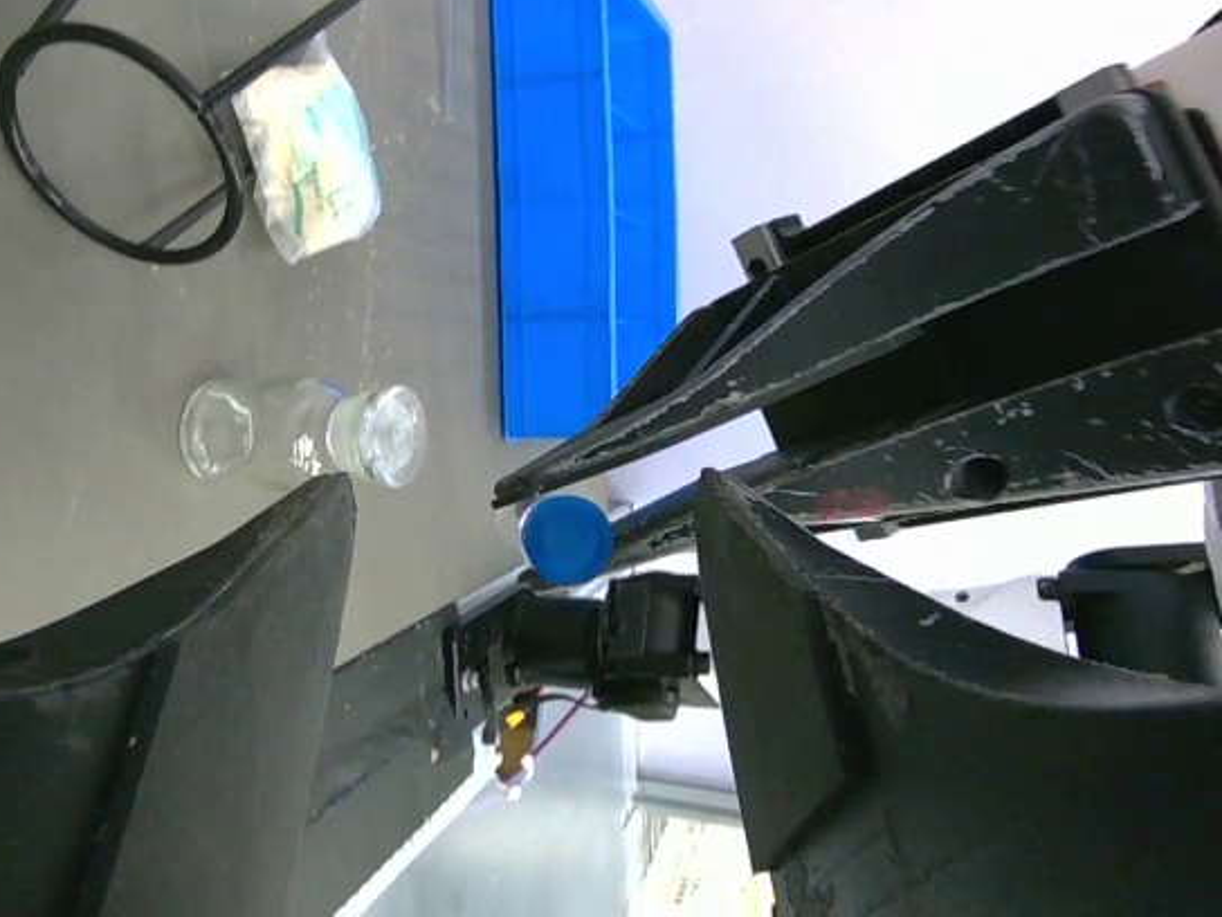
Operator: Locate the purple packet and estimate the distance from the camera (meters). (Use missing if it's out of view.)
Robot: missing
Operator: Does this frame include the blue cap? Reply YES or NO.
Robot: YES.
